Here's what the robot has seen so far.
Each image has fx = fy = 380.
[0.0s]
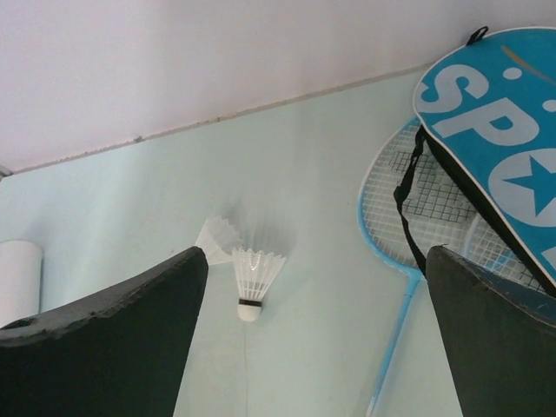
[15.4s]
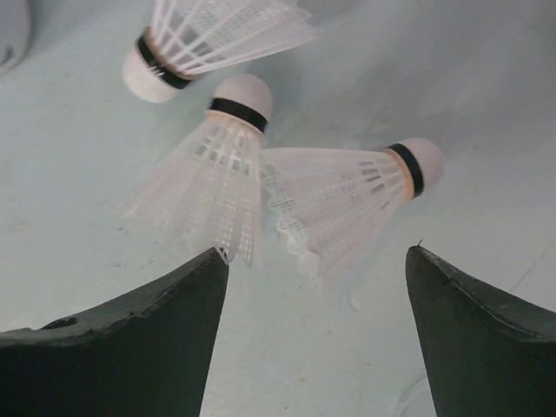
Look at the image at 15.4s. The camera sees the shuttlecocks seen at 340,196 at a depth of 15.2 cm.
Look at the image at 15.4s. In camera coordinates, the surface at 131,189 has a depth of 19.2 cm.
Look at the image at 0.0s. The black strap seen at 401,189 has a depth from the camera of 41.7 cm.
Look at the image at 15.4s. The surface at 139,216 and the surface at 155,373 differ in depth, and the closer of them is the surface at 155,373.
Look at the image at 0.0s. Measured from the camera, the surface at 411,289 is 36.6 cm away.
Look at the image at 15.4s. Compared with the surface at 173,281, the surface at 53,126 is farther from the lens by 8.1 cm.
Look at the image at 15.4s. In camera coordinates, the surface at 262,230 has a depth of 19.0 cm.
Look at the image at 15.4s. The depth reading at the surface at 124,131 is 18.7 cm.
